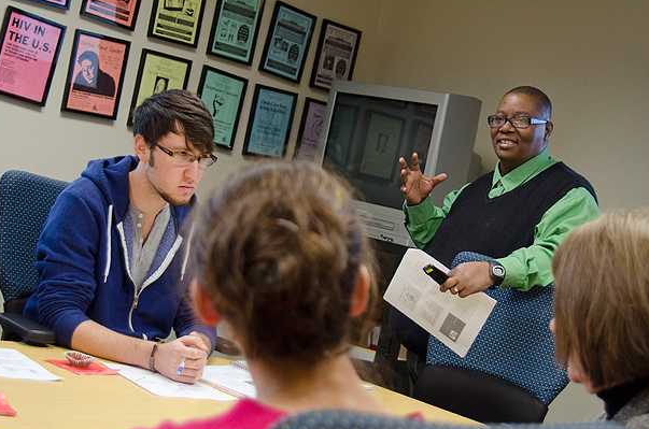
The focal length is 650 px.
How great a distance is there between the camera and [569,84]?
11.0 feet

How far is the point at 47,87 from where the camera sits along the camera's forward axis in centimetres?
293

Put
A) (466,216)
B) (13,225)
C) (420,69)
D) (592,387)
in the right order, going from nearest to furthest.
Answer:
(592,387)
(13,225)
(466,216)
(420,69)

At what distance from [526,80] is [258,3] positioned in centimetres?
154

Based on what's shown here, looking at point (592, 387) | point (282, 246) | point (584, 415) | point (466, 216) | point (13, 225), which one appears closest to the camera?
point (282, 246)

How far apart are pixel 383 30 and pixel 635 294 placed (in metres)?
3.68

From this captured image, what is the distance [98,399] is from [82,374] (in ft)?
0.55

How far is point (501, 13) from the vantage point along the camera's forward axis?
12.1 ft

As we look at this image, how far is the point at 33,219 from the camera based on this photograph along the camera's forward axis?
1.88 meters

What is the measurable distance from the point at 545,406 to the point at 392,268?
1099 millimetres

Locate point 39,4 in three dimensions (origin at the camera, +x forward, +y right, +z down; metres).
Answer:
(2.82, -1.24, -0.91)

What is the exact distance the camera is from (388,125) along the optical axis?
11.4ft

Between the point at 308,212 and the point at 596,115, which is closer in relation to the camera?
the point at 308,212

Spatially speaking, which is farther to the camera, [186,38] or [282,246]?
[186,38]

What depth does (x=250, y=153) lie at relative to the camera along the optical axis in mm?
3777

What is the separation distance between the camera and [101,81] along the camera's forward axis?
3.11m

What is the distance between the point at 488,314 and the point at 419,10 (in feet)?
9.28

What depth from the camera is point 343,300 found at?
0.55m

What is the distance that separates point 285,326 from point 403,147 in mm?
2964

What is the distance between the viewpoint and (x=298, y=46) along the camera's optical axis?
12.7ft

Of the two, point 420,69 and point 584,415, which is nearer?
point 584,415

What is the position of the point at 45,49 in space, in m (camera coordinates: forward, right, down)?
(2.88, -1.24, -0.73)

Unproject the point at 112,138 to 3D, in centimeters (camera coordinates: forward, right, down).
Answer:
(321, -105, -38)
